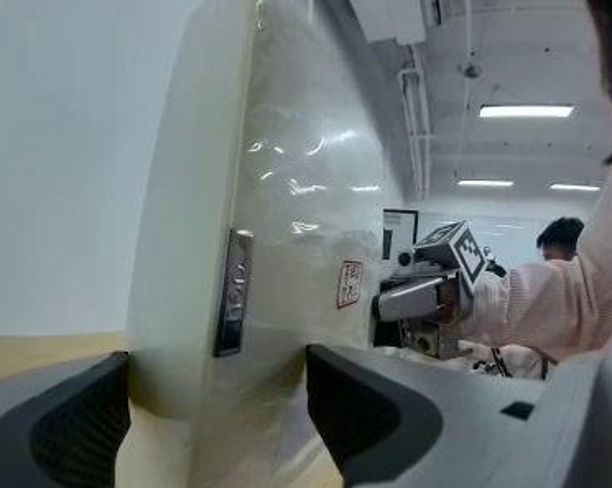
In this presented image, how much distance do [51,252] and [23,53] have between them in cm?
40.6

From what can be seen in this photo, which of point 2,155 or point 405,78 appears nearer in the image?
point 2,155

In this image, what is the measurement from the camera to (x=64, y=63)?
0.261m

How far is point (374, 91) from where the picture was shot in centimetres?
257.6

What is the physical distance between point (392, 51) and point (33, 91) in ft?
10.305

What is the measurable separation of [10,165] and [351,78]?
2204 millimetres

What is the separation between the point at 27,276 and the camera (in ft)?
0.886

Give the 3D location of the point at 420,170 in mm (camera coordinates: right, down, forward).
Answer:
(1932, -1180, 4111)

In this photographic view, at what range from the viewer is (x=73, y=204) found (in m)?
0.342

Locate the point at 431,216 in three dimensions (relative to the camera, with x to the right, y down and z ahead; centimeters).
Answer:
(268.8, -55.8, 534.6)

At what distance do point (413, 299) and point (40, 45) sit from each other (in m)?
0.721

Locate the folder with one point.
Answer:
[244, 253]

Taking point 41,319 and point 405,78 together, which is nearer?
point 41,319

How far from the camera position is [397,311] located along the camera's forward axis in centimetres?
24.4

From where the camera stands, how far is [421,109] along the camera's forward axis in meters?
2.554

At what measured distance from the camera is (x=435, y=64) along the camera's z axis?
2.706 meters

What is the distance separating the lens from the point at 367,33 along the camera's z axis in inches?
64.07

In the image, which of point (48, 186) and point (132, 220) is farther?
point (132, 220)
